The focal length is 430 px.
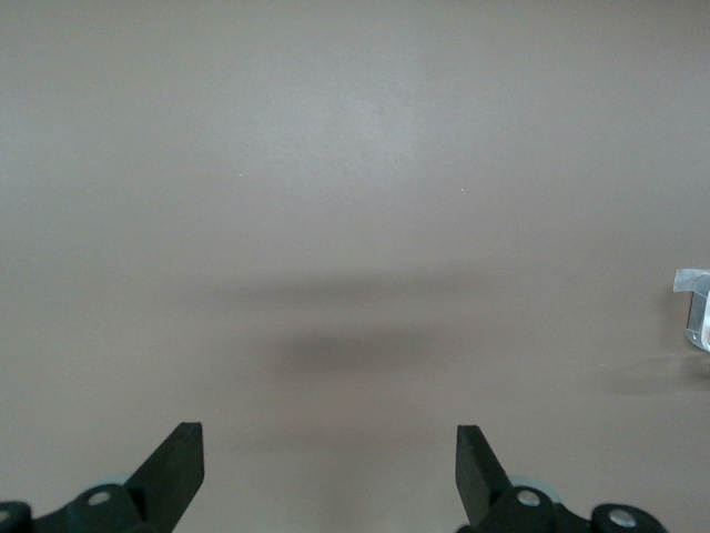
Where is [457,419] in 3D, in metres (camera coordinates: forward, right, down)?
(0.586, 0.136, 0.202)

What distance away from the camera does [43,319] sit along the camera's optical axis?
0.551 metres

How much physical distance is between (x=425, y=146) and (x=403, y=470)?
0.437 meters

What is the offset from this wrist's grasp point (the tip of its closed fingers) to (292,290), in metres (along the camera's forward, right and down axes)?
(0.387, -0.074, -0.038)

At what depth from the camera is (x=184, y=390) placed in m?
0.572

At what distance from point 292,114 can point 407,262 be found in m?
0.228

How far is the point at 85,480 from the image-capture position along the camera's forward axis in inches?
23.27

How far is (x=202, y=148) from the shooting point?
518mm

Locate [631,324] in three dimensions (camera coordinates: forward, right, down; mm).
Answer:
(568, 364, 71)

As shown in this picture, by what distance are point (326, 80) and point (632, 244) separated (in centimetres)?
43.7

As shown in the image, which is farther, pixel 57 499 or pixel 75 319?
pixel 57 499

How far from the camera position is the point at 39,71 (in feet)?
1.637

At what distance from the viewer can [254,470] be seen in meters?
0.594

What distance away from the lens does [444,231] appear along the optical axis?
21.31 inches

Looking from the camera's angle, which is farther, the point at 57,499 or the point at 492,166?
the point at 57,499

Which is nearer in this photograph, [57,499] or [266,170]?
[266,170]

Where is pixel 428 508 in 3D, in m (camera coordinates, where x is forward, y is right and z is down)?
(0.609, 0.100, 0.338)

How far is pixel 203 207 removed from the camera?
530 mm

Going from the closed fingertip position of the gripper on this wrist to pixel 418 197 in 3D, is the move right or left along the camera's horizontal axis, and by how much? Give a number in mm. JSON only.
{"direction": "right", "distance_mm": 85}

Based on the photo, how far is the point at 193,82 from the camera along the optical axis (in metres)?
0.504

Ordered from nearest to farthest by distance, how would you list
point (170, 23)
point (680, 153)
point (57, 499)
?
point (170, 23) → point (680, 153) → point (57, 499)

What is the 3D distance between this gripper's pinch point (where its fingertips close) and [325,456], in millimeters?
471

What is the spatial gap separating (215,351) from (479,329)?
348 millimetres

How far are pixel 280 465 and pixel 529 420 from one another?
1.151 ft

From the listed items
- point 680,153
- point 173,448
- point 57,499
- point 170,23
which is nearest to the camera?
point 173,448

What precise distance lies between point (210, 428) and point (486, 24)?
61.7 centimetres

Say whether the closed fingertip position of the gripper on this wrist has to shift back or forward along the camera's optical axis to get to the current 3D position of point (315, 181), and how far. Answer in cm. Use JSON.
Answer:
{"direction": "forward", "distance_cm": 36.3}
